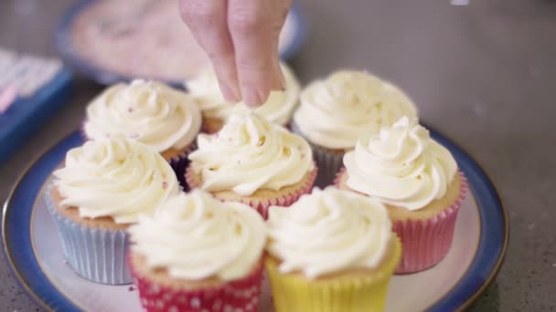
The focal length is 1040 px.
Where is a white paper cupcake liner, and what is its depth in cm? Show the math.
Position in the image: (92, 248)
Endpoints: (45, 199), (129, 283)
Size in the image = √((129 − 45)² + (283 − 199)²) = 119 px
True size ≈ 6.5 cm
Distance = focal length × true size / size in the image = 1040 × 6.5 / 119 = 56.8 cm
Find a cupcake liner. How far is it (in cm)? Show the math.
Position in the image: (425, 234)
Endpoints: (396, 268), (466, 193)
Size in the image = √((466 − 396)² + (268 − 193)²) = 103 px
True size ≈ 5.7 cm
Distance = focal length × true size / size in the image = 1040 × 5.7 / 103 = 57.6 cm
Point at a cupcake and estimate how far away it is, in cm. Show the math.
Position in the image: (409, 188)
Endpoints: (381, 130), (443, 255)
Size in the image = √((443 − 381)² + (255 − 130)²) = 140 px
True size ≈ 7.7 cm
Distance = focal length × true size / size in the image = 1040 × 7.7 / 140 = 57.2 cm
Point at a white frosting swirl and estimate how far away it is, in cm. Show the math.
Position in the image: (200, 237)
Endpoints: (131, 235), (264, 239)
Size in the image = √((264 − 131)² + (239 − 235)²) = 133 px
True size ≈ 6.5 cm
Distance = focal length × true size / size in the image = 1040 × 6.5 / 133 = 50.8 cm
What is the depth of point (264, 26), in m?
0.54
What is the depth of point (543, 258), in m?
0.62
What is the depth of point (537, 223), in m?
0.65
